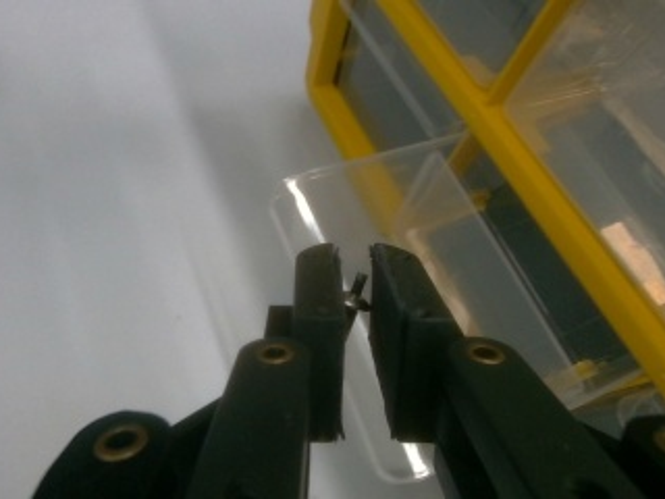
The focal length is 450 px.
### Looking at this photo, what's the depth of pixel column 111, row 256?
10.1 inches.

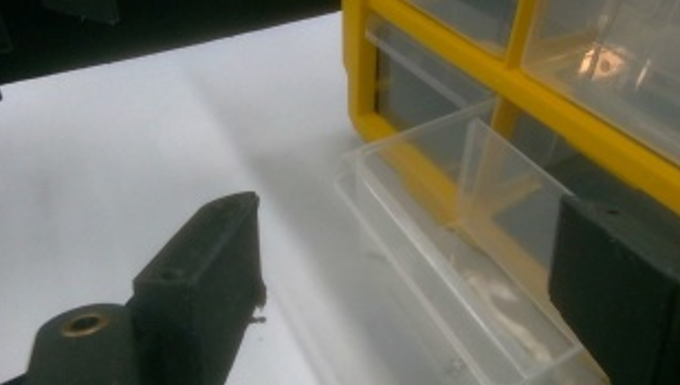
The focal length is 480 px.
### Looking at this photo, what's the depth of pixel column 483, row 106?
9.2 inches.

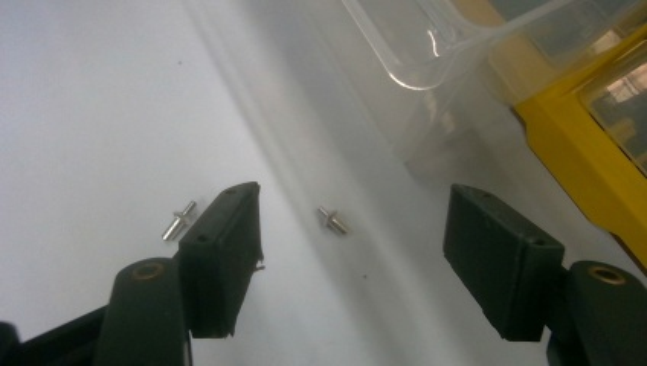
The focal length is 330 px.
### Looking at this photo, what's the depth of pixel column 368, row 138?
6.6 inches.

